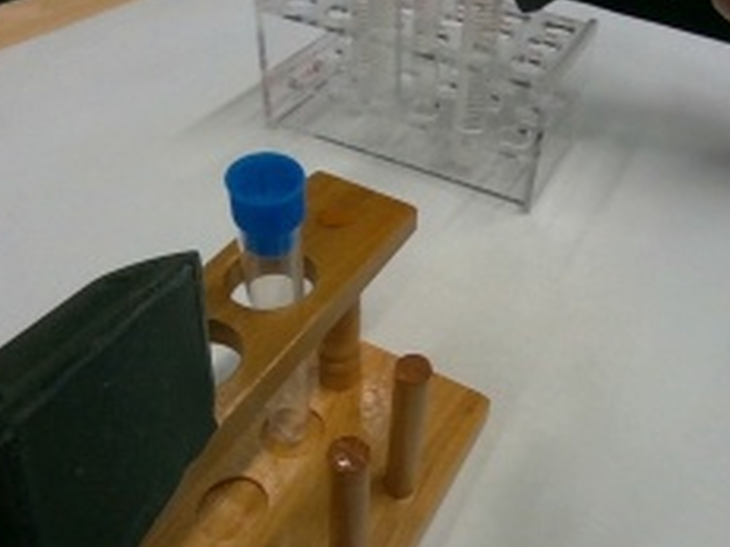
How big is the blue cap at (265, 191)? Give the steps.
Physical size ≈ 2.2 cm
Endpoints: (265, 153), (265, 254)
Size in pixels = 254 - 153 = 101 px
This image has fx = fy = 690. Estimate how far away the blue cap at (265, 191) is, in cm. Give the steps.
Depth = focal length * physical size / size in pixels = 690 * 2.2 / 101 = 15.0 cm
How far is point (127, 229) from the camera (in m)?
0.305
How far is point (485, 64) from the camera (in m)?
0.311
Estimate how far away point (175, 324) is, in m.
0.077
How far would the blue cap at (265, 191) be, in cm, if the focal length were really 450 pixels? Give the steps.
Depth = focal length * physical size / size in pixels = 450 * 2.2 / 101 = 9.8 cm
